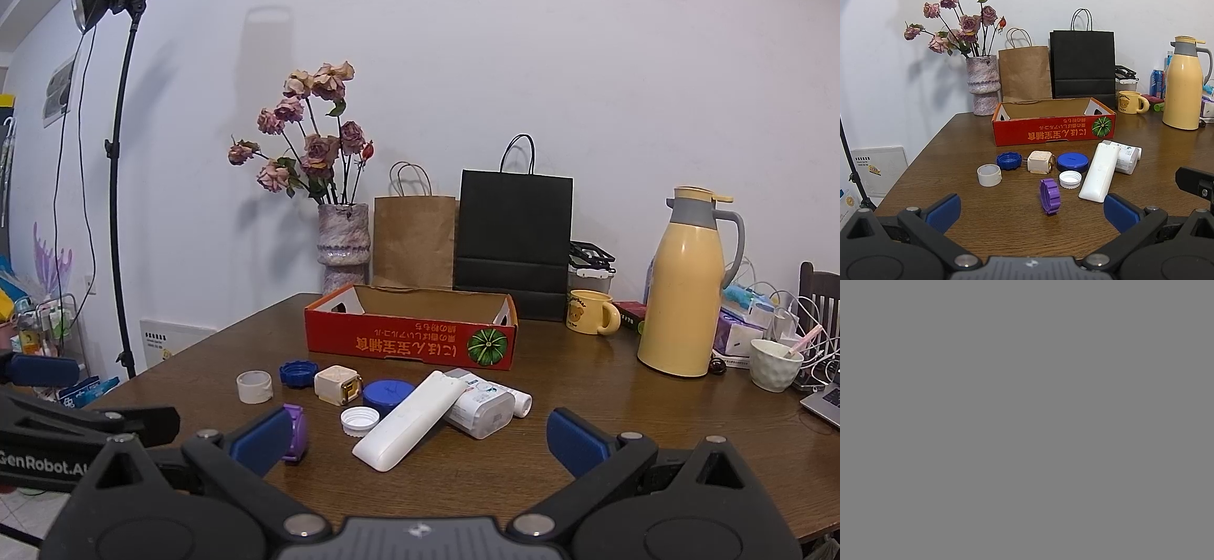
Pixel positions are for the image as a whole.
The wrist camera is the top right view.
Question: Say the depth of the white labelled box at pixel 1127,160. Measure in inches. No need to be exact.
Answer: 16 in.

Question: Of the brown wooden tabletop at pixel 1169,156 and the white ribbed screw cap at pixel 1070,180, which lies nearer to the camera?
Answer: The white ribbed screw cap.

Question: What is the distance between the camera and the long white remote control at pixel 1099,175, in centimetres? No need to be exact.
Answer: 38 cm.

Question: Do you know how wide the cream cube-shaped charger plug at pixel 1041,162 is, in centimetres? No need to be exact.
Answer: 5 cm.

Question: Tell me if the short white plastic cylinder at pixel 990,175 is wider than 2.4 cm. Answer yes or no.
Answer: Yes.

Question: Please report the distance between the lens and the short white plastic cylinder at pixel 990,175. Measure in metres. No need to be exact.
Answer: 0.41 m.

